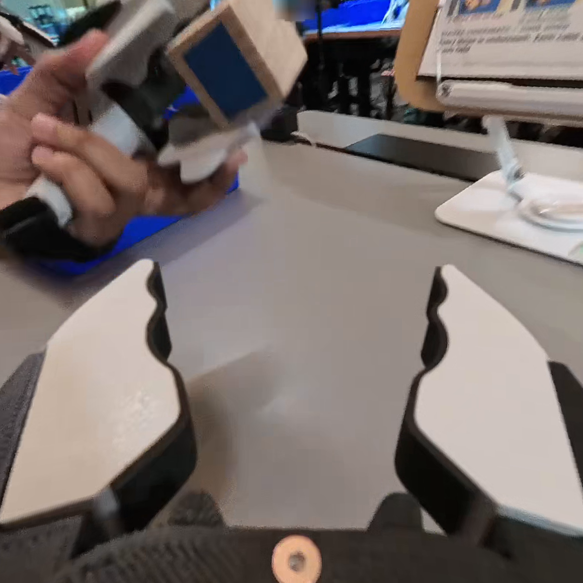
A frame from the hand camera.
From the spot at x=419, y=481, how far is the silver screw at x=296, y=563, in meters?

0.030 metres

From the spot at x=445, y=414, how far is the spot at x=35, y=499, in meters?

0.069 metres

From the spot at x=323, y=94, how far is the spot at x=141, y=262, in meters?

2.341 metres

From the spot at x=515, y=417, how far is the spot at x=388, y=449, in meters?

0.185 metres

